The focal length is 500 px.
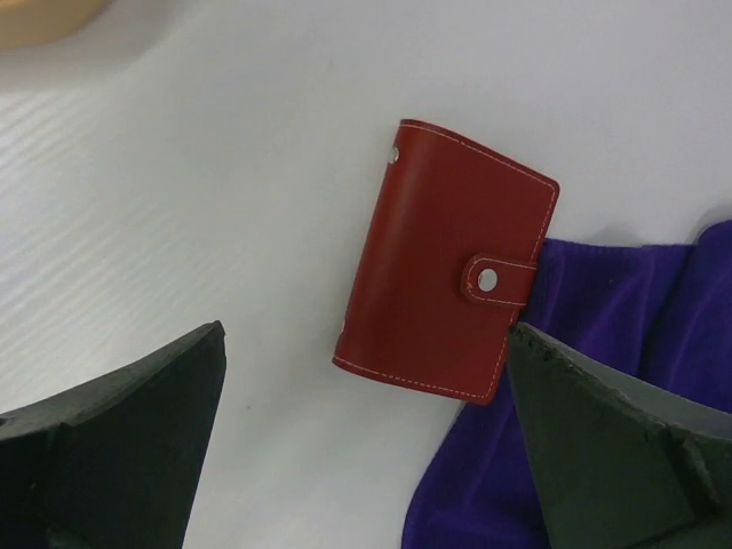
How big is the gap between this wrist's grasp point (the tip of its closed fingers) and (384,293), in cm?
5.1

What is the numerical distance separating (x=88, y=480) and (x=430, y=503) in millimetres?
187

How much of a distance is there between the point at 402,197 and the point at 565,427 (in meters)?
0.115

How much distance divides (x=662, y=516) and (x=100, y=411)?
8.9cm

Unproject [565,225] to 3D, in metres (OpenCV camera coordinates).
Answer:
(0.099, -0.024, 0.243)

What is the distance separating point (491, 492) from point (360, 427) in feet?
0.246

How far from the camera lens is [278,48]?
0.624 feet

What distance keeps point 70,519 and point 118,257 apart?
0.127m

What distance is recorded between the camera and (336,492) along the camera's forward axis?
22.3cm

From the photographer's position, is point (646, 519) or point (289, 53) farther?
point (289, 53)

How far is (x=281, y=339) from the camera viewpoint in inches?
8.11

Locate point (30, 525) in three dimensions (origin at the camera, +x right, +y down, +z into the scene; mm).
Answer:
(-44, 33, 65)

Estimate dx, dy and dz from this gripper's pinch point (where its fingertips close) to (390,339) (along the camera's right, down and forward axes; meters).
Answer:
(0.011, 0.009, 0.052)

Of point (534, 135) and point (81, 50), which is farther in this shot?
point (534, 135)

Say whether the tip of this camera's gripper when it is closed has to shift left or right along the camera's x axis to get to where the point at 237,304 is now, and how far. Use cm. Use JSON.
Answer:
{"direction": "left", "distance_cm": 5.1}

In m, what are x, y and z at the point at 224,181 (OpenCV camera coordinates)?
(-0.054, -0.036, 0.191)

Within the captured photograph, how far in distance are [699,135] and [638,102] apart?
4.6cm

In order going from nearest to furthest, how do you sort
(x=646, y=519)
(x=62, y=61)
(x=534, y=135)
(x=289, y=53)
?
1. (x=646, y=519)
2. (x=62, y=61)
3. (x=289, y=53)
4. (x=534, y=135)

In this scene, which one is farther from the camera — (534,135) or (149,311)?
(534,135)

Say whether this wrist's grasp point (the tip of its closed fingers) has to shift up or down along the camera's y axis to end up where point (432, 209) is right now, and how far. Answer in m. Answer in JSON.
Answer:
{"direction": "up", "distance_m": 0.043}

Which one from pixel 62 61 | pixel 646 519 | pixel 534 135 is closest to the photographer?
pixel 646 519

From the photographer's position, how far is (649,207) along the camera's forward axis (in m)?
0.258

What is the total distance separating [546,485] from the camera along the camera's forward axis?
11.6 centimetres

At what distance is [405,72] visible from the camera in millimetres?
207

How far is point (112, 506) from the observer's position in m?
0.084

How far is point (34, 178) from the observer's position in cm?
17.1

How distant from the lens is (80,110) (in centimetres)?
17.2
